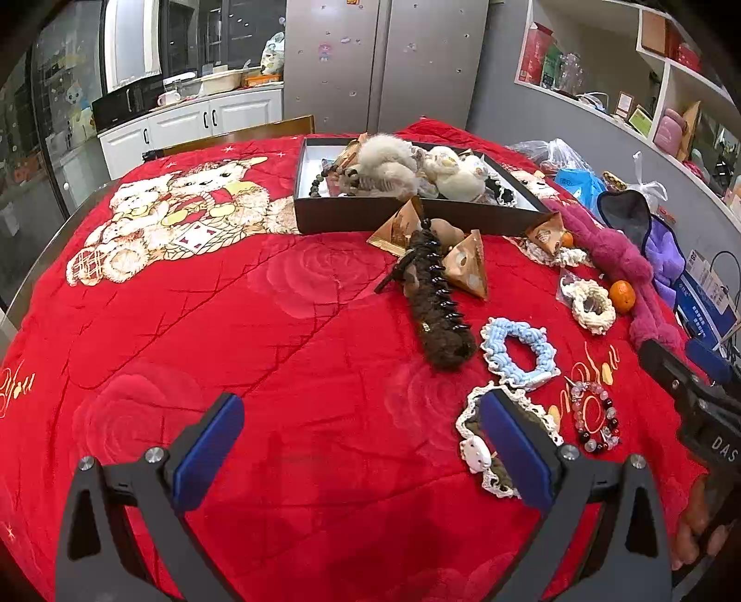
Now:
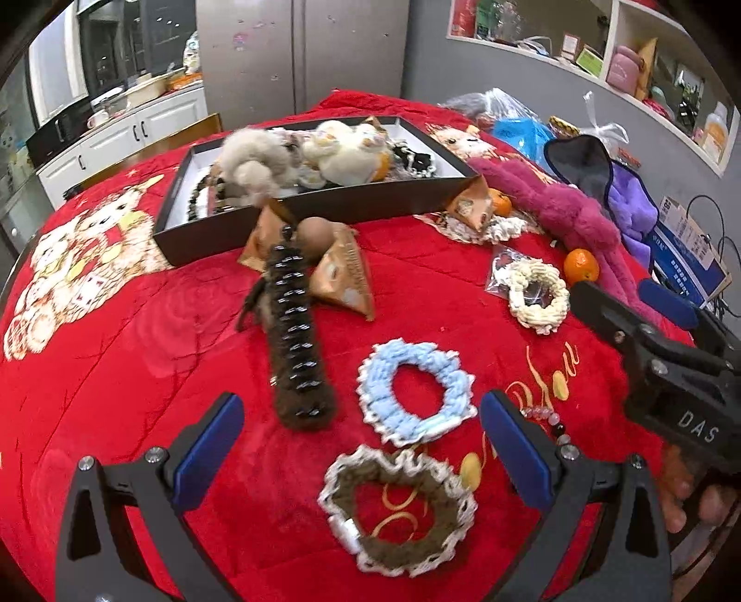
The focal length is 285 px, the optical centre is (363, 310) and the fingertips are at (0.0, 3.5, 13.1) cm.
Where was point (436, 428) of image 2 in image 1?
[536, 378]
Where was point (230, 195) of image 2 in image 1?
[360, 186]
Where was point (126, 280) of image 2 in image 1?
[247, 235]
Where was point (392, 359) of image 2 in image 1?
[504, 328]
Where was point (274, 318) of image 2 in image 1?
[422, 283]
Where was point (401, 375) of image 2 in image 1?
[508, 341]
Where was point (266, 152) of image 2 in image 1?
[404, 158]
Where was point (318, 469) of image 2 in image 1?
[454, 401]
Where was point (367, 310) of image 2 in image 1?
[483, 293]
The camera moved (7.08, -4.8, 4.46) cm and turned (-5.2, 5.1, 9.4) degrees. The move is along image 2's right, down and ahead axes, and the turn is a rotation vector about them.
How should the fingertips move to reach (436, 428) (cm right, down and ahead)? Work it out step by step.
Same point in image 1: (536, 378)
Lens distortion: large, but it mostly cancels out here
Without the rotation = (536, 378) rotated by (5.2, -5.1, -9.4) degrees = (507, 323)
Shift in y = 323 − 428 = -105 px
Pixels from centre = 323 − 310 = 13 px
Depth = (focal length × move down − pixels from centre × move ahead) ÷ shift = (285 × (-4.8) − 13 × 4.46) ÷ (-105) = (-1368 − 57.98) ÷ (-105) = -1425.98 ÷ (-105) = 13.6 cm
Right of the camera ≈ 3.8 cm
Down from the camera ≈ 6.2 cm
From the fingertips = (right, down, depth) − fingertips = (3.8, 6.2, 13.6) − (0.0, 3.5, 13.1) = (3.8, 2.7, 0.5) cm
If I closed now, would that point be between the fingertips? no
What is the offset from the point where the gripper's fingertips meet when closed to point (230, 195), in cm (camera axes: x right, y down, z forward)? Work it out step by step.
Same point in image 1: (360, 186)
Lens distortion: too large to triangulate
Estimated depth ≈ 21.8 cm
Right of the camera ≈ -11.8 cm
Down from the camera ≈ -10.1 cm
From the fingertips = (right, down, depth) − fingertips = (-11.8, -10.1, 21.8) − (0.0, 3.5, 13.1) = (-11.8, -13.6, 8.7) cm
If I closed now, would that point be between the fingertips? no
